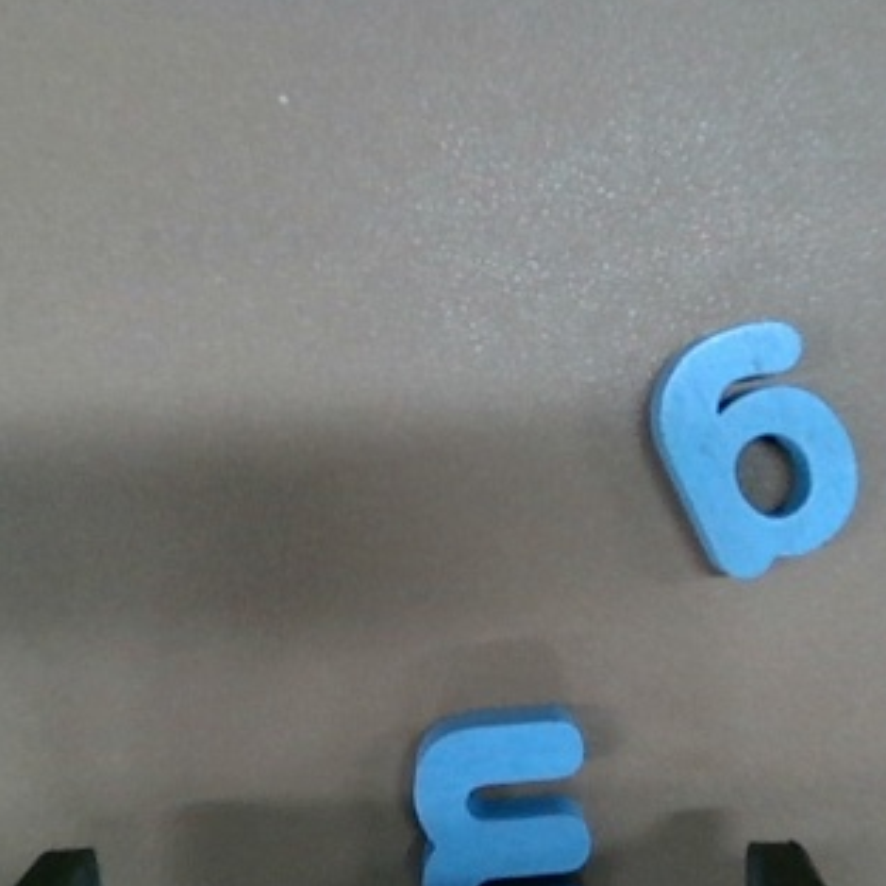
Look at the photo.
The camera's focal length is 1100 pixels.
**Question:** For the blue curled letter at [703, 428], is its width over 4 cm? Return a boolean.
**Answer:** false

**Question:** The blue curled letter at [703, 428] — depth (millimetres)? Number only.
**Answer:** 149

